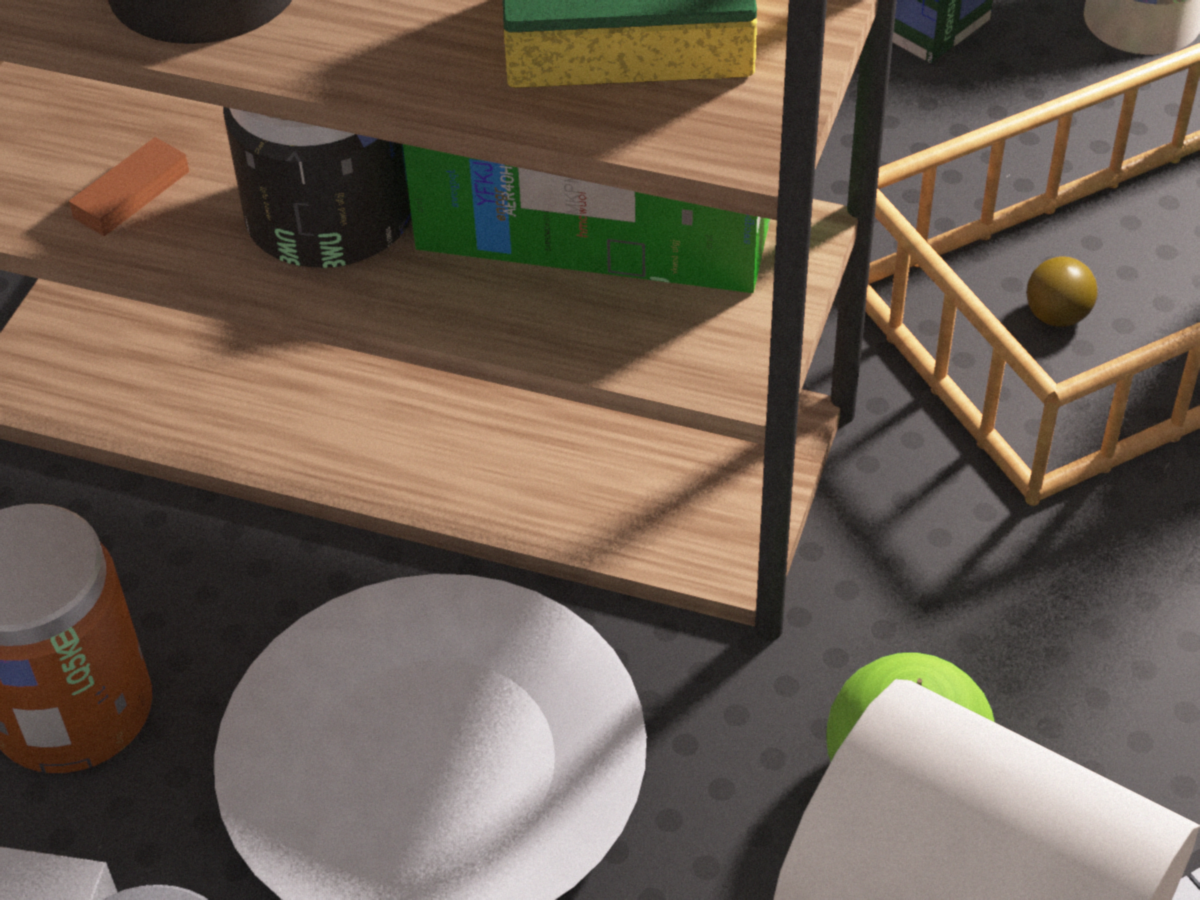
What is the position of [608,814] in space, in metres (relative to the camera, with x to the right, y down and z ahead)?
(0.004, 0.172, 1.023)

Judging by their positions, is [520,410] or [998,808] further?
[520,410]

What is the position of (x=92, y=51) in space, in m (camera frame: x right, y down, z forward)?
(-0.224, -0.176, 0.958)

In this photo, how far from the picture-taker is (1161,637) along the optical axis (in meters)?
1.101

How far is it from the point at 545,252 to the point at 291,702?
0.256m

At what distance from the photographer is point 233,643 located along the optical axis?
111.2 cm

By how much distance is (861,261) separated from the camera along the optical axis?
110.5cm

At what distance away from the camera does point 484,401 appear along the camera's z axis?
119.9 cm

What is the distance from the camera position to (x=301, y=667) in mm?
1086

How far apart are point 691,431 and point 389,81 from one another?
0.317 meters

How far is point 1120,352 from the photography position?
123.1cm

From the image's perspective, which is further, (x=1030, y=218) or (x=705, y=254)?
(x=1030, y=218)

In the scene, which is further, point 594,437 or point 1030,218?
point 1030,218

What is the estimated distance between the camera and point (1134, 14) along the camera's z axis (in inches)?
54.41

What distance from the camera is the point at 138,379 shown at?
1216 mm

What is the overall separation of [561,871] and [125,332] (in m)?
0.435

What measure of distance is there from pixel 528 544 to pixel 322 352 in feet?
0.605
